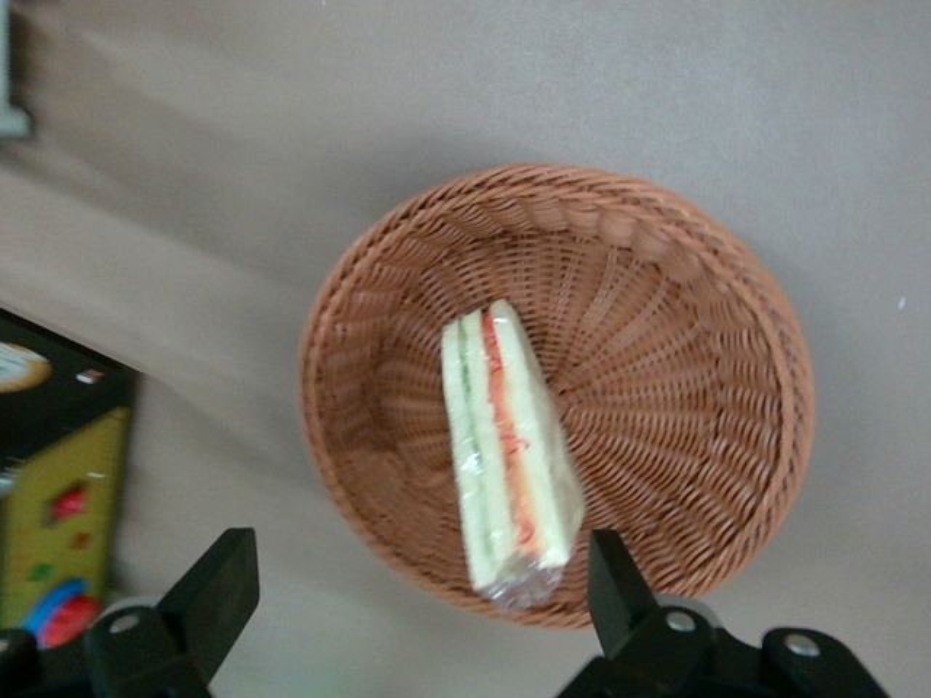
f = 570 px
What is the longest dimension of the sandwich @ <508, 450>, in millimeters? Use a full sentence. The real-world length of the sandwich @ <508, 450> comes to approximately 162 mm.
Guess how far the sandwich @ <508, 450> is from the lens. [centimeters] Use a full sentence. Along the camera's viewing axis, the sandwich @ <508, 450> is 29.1 cm out.
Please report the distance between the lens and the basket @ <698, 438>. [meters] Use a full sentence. The distance from the camera to the basket @ <698, 438> is 0.352 m.
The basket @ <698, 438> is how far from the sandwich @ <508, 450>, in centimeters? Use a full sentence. The sandwich @ <508, 450> and the basket @ <698, 438> are 13.8 cm apart.
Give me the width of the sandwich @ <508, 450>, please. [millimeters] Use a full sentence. The breadth of the sandwich @ <508, 450> is about 62 mm.
